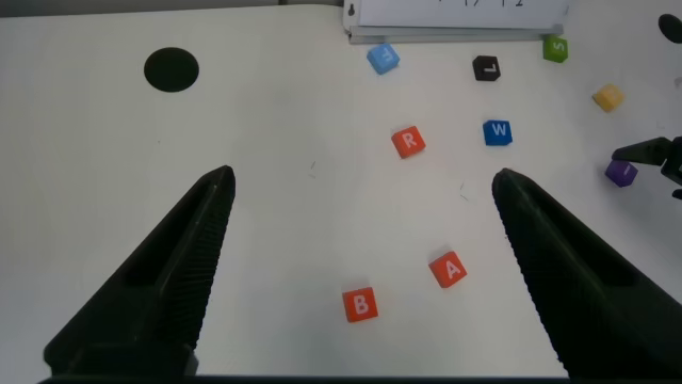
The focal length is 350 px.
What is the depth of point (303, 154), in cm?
39.4
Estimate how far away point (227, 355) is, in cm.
32.5
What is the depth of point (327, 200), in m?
0.385
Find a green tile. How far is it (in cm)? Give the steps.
Location: (554, 47)
Opposite edges: (555, 35), (555, 62)
Size in pixels = 62 - 35 = 27 px
Real size ≈ 3.8 cm
Distance = focal length · real size / size in pixels = 350 · 3.8 / 27 = 49.3 cm
